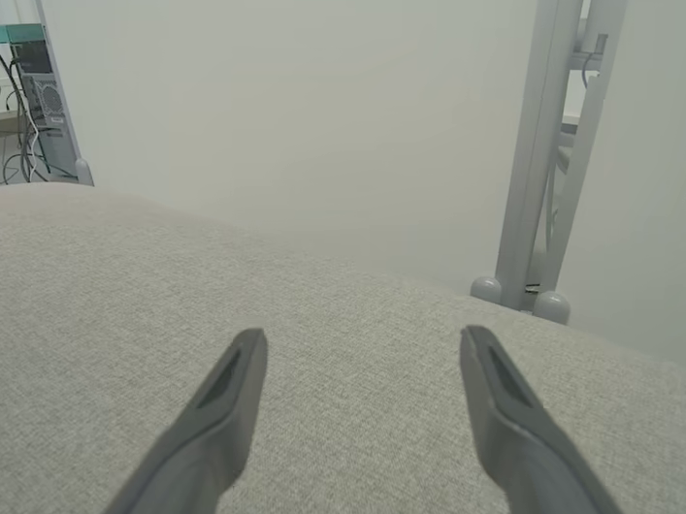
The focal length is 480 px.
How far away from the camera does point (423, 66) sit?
1.762 ft

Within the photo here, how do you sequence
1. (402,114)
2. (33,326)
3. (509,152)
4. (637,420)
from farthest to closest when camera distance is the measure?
(402,114)
(509,152)
(33,326)
(637,420)

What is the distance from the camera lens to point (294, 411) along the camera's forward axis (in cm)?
21.4

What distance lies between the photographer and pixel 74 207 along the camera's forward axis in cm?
48.2

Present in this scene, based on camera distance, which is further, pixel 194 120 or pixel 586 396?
pixel 194 120

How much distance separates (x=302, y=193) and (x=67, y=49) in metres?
0.658

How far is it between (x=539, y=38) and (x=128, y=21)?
701 mm

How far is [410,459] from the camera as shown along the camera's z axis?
0.188 m

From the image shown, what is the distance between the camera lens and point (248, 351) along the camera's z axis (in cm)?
9.6

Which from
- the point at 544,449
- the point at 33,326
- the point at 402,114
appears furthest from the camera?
the point at 402,114

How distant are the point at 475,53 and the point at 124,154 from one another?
777 mm

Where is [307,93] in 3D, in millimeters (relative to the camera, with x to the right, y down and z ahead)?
(-49, -221, 652)

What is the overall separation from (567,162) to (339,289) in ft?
1.012

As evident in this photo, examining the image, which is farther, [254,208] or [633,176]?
[254,208]

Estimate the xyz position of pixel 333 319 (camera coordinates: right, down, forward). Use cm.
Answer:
(-0.6, 3.8, 29.3)

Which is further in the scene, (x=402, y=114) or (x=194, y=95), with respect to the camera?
(x=194, y=95)

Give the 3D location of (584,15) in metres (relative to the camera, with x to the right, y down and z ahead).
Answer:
(0.223, -0.224, 0.435)

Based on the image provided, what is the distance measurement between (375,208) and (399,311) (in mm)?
362

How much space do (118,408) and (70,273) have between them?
6.50 inches

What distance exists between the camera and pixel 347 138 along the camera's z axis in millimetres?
636

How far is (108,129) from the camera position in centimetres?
100.4

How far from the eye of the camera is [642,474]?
191 mm

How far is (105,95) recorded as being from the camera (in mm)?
964
